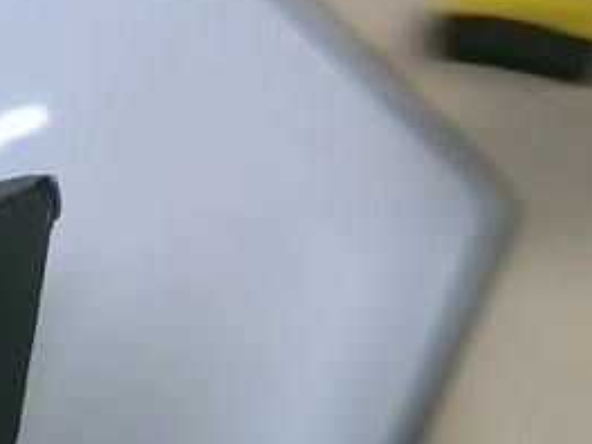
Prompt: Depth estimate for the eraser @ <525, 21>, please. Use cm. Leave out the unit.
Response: 34.1

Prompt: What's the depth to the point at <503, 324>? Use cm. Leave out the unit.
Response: 25.3

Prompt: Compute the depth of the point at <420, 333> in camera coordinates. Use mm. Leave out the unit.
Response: 249

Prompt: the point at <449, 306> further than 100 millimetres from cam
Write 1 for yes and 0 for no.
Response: 1

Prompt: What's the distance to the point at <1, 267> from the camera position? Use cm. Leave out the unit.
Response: 8.5

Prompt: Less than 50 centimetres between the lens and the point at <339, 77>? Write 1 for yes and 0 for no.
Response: 1

